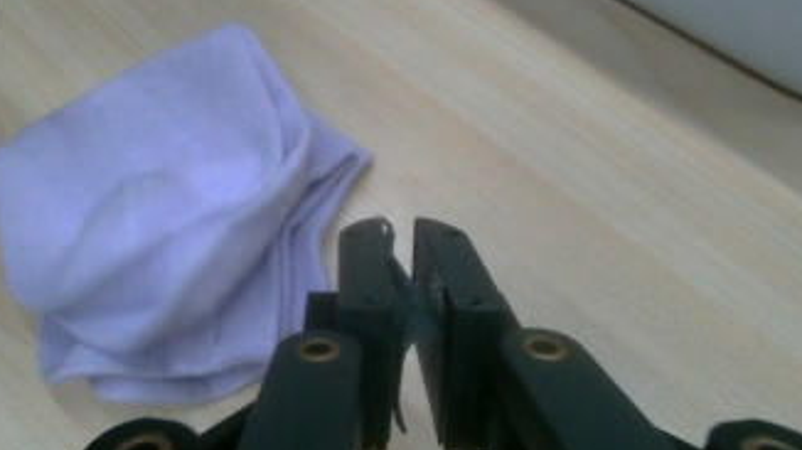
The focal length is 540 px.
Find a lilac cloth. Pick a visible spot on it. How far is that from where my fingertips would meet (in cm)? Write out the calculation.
Where the fingertips would meet: at (390, 257), depth ≈ 11.2 cm
Lilac cloth: at (166, 193), depth ≈ 13.6 cm
Forward = object depth - fingertip depth = 13.6 - 11.2 = 2.4 cm
Right of the fingertips ≈ -5.5 cm
Down from the fingertips ≈ -1.5 cm
Total distance = √(forward² + right² + down²) = √(2.4² + (-5.5)² + (-1.5)²) = 6.2 cm
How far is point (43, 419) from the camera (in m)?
0.137
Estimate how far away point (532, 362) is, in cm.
6.1
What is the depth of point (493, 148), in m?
0.163
